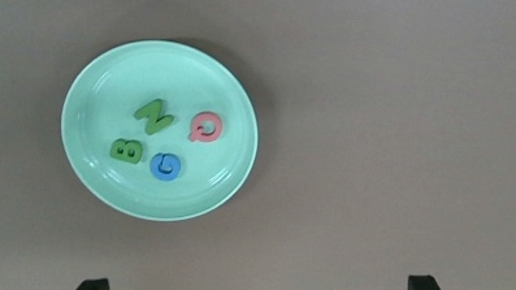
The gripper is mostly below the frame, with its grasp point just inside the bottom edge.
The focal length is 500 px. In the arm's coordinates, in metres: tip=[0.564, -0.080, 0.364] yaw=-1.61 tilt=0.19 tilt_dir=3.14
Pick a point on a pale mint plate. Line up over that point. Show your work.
Pale mint plate: pixel (157, 120)
Spot straight below the gripper: (275, 51)
Offset right in the image ≈ -0.125 m
Offset up in the image ≈ -0.071 m
Image right, in the arm's axes = (cos(yaw), sin(yaw)) = (cos(-1.61), sin(-1.61)) = (-0.039, -0.999)
Image up, in the arm's axes = (-sin(yaw), cos(yaw)) = (0.999, -0.039)
Move = offset right · image right + offset up · image up = -0.125 · (-0.039, -0.999) + (-0.071) · (0.999, -0.039) = (-0.066, 0.128) m
New position = tip + move = (0.564, -0.080) + (-0.066, 0.128) = (0.498, 0.048) m
Length of the move = √((-0.066)² + 0.128²) = 0.144 m
Lined up before the move (within 0.02 m)? 0.144 ≥ 0.02, so no
